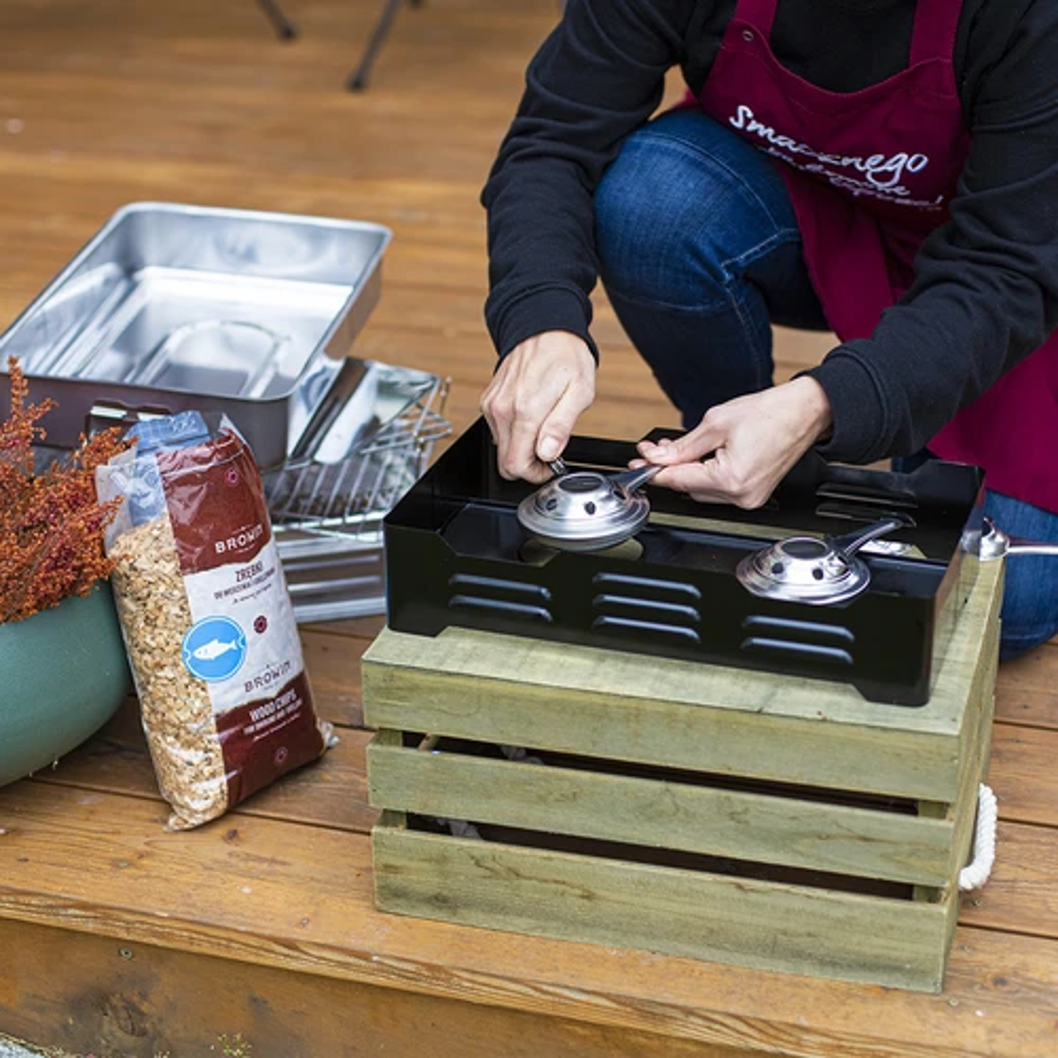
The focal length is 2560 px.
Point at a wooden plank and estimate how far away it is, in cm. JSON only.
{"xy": [686, 707], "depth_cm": 170.3}
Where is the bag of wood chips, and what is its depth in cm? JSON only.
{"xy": [206, 616], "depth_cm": 190.1}
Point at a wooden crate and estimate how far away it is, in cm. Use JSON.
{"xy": [682, 798], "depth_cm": 173.9}
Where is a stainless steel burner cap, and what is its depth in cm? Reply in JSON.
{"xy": [813, 566], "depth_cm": 172.2}
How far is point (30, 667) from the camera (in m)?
1.912
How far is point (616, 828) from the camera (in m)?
1.766
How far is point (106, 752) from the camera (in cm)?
208.5
